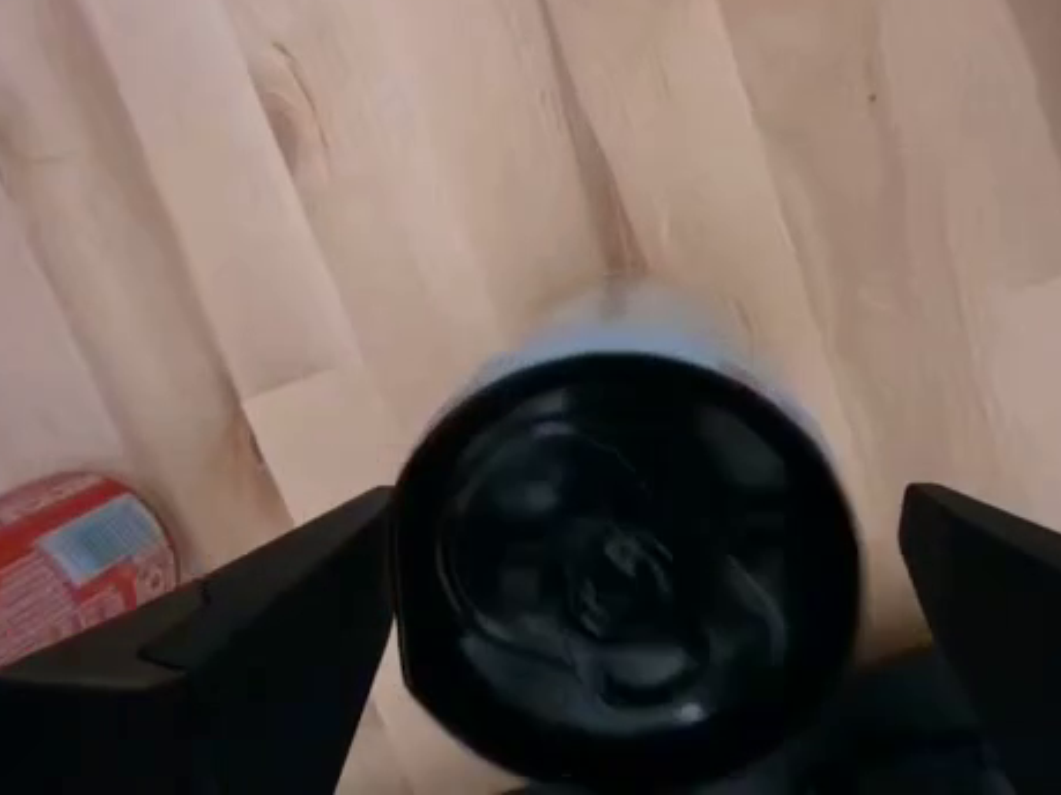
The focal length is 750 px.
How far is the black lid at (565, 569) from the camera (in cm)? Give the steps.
Physical size ≈ 5.3 cm
Edge pixels: (396, 569), (856, 569)
Apparent size = 856 − 396 = 460 px
Depth = focal length × physical size / apparent size = 750 × 5.3 / 460 = 8.6 cm
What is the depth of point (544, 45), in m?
0.22
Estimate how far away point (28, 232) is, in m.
0.24
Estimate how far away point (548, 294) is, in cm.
23.3
